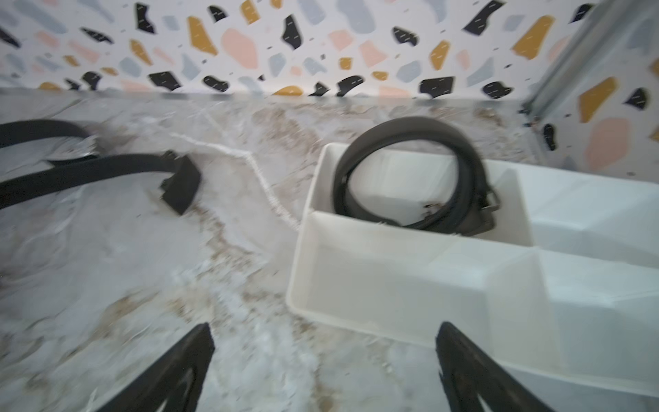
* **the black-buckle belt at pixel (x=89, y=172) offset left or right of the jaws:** Left: 32.9 centimetres
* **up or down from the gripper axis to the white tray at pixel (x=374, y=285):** Down
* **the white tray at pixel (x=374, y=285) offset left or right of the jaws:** Right: 5.2 centimetres
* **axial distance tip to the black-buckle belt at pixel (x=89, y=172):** 24.0 centimetres
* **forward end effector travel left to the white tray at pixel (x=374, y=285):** 12.3 centimetres
